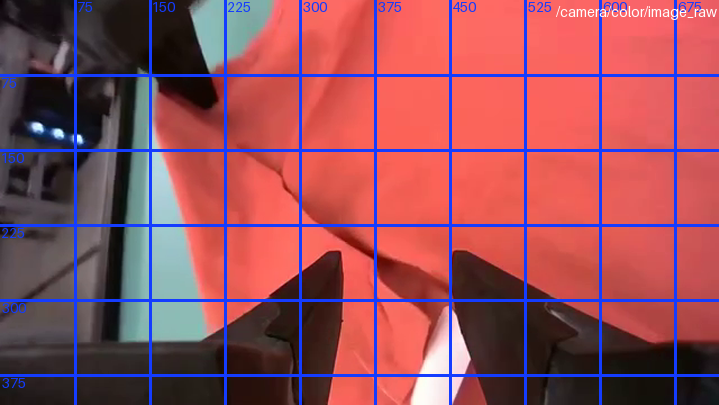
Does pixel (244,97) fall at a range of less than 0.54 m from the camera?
Yes.
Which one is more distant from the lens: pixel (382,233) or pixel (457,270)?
Pixel (382,233).
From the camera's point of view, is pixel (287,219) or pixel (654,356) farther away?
Pixel (287,219).
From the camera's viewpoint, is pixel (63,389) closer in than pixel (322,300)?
Yes.
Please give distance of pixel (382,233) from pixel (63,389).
0.167 m.
